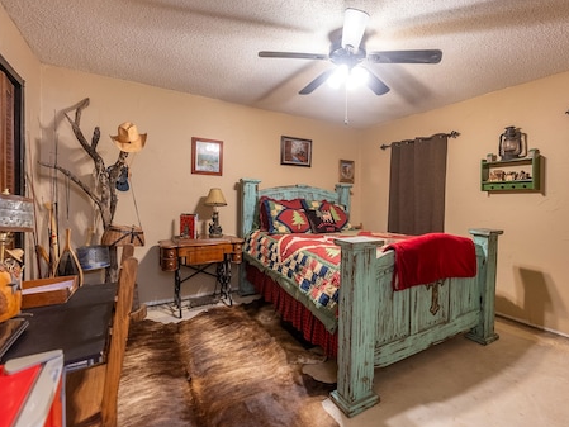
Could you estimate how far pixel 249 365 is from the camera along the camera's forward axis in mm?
2097

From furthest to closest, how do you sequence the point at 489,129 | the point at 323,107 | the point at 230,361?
the point at 323,107 > the point at 489,129 > the point at 230,361

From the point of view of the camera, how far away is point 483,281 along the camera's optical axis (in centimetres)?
219

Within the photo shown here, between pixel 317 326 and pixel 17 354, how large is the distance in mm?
1616

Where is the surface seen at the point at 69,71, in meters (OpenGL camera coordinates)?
(-1.87, 1.26, -2.81)

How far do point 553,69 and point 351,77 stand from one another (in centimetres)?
174

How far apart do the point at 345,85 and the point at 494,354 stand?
8.44 ft

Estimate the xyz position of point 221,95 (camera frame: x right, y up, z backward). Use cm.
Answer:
(-65, 128, -327)

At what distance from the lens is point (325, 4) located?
65.1 inches

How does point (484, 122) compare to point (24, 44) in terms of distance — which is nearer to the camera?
point (24, 44)

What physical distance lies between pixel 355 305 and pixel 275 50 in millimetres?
1886

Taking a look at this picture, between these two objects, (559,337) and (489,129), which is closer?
(559,337)

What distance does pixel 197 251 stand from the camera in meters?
2.95

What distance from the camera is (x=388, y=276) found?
172 centimetres

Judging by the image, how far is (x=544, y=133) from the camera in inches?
94.9

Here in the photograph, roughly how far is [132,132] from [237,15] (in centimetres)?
134

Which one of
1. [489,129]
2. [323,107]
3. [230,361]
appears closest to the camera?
[230,361]

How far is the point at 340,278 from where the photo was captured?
5.49 ft

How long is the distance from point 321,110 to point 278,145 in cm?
68

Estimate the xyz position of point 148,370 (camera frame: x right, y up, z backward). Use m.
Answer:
(-0.87, -1.02, -2.08)

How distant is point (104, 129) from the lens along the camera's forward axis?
117 inches

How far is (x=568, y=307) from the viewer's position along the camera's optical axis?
2275 millimetres

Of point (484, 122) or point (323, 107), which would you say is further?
point (323, 107)
